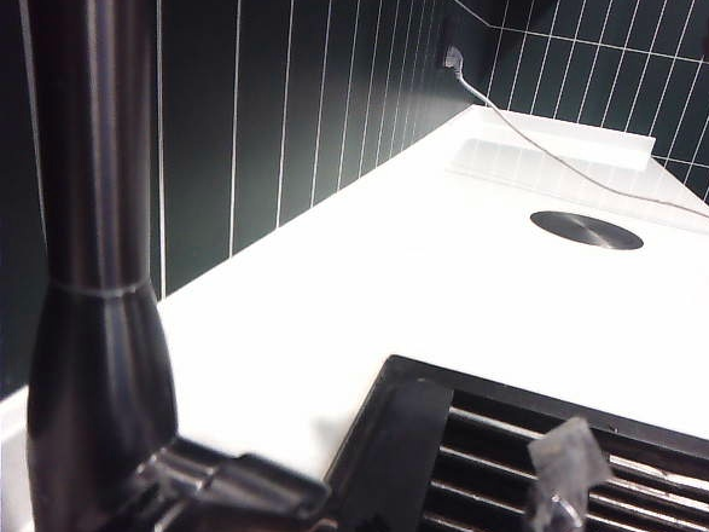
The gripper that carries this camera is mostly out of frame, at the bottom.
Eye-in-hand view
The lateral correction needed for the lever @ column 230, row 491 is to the left.
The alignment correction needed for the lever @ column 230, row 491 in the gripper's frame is 0.038 m left and 0.045 m down.
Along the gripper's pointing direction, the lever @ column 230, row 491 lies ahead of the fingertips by 0.042 m.
